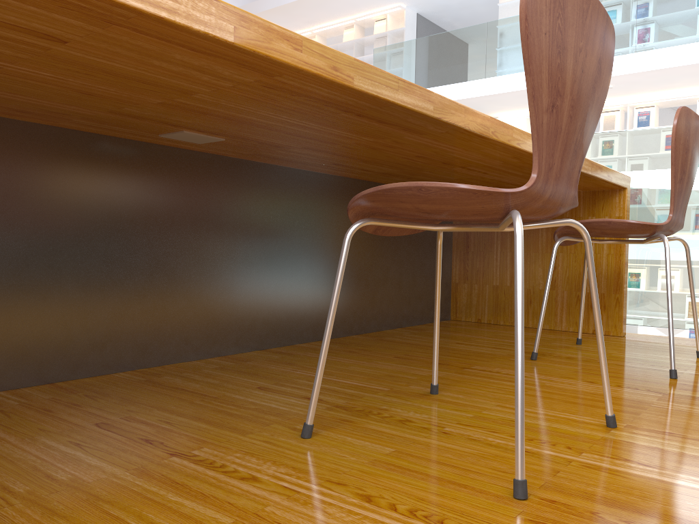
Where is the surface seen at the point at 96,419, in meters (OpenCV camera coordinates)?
(-0.44, 0.27, 1.05)

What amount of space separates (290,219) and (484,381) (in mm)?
797

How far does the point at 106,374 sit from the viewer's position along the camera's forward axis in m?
1.41

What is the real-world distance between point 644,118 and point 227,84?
8.01 m

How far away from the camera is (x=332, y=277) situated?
2.06m

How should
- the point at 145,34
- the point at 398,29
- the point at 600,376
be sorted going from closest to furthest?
1. the point at 145,34
2. the point at 600,376
3. the point at 398,29

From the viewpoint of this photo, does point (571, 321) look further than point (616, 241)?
Yes

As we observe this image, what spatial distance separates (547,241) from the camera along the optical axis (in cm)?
244

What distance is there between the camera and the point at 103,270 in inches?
55.2

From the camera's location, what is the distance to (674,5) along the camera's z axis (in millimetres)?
6551

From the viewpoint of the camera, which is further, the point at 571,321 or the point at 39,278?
the point at 571,321

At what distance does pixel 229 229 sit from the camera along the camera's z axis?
66.7 inches

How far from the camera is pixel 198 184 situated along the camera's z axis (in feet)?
5.28

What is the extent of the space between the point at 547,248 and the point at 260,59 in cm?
189

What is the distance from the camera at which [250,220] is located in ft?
5.76

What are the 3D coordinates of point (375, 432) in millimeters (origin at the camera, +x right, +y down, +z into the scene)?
(43, 285, 1014)

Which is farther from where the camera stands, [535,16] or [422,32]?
[422,32]

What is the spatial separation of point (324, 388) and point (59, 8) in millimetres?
907

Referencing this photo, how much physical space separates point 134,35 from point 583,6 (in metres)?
0.62

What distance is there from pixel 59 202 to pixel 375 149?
29.1 inches

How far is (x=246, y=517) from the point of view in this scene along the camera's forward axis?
2.24ft

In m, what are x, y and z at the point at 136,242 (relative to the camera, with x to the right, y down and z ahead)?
(-0.52, -0.05, 1.47)

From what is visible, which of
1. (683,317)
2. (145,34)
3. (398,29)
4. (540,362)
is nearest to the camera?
(145,34)
